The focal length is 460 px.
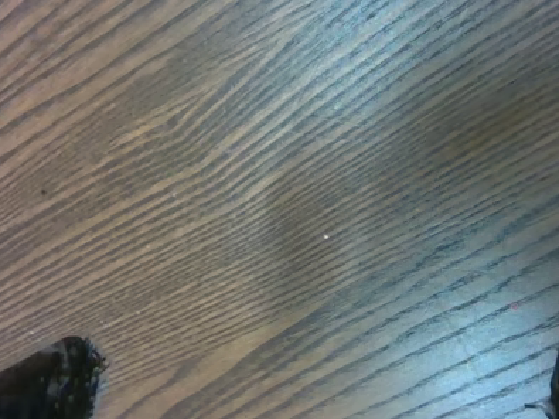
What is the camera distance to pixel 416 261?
0.554 feet

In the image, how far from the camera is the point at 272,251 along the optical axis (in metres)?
0.186

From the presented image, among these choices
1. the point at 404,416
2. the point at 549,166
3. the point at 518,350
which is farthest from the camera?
the point at 404,416

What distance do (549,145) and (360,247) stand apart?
0.076 meters

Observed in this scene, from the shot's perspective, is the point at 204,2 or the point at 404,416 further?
the point at 404,416

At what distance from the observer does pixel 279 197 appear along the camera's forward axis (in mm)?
179

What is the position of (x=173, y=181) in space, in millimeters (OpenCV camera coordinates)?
(-42, -11, 191)

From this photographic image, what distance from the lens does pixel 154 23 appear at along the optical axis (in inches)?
6.88

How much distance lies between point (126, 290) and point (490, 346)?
0.155 m

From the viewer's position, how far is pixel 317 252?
18.0cm

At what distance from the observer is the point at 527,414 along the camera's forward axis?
0.172 metres

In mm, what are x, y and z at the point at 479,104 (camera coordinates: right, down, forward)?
(67, -36, 147)

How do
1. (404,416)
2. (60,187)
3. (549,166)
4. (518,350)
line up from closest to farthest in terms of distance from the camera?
(549,166), (518,350), (404,416), (60,187)

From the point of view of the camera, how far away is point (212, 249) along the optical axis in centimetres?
19.4

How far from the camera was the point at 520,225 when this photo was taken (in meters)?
0.153

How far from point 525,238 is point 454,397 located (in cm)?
7.2

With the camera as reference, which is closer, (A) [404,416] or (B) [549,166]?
(B) [549,166]

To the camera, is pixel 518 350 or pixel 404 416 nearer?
pixel 518 350

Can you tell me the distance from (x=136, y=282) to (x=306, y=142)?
3.97 inches

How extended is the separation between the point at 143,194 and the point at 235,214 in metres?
0.041

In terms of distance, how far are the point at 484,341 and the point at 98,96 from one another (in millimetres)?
180

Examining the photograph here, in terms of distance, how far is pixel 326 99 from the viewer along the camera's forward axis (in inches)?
6.41

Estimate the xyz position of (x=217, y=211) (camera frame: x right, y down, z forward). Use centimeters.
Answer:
(-2.4, 0.1, 18.9)
